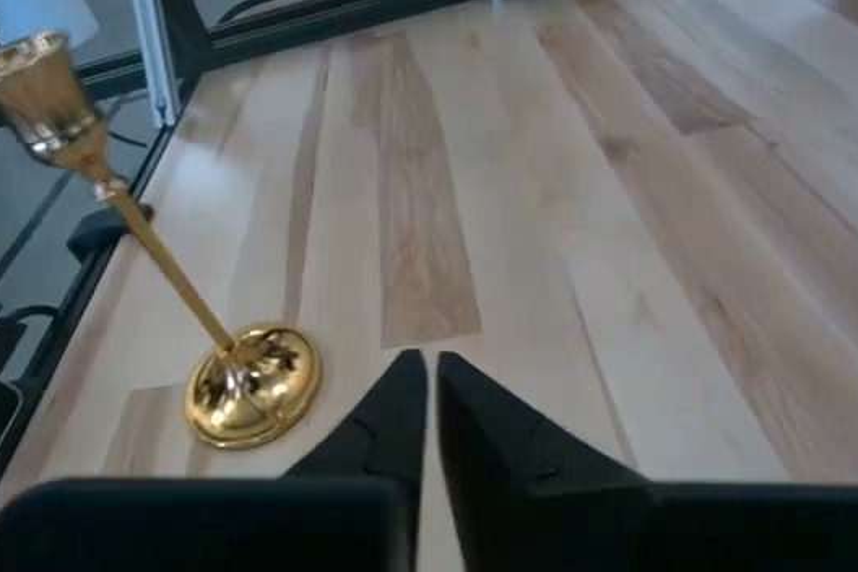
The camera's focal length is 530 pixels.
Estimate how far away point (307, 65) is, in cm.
48.9
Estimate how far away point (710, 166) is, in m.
0.266
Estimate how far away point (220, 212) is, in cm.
35.1
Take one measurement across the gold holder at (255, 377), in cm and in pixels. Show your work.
Actual span ≈ 16.2 cm
Edges: (11, 42), (284, 431)
Span in pixels = √((284 − 11)² + (431 − 42)²) = 475 px
